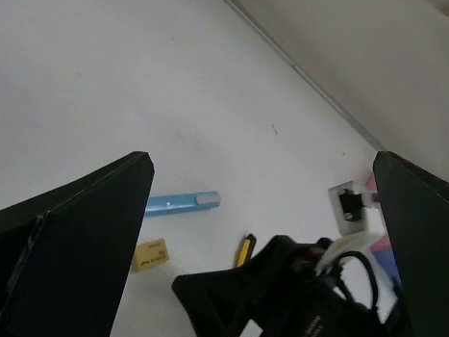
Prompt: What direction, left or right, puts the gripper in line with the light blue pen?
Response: left

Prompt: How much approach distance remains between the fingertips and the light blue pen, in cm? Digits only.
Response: 9.4

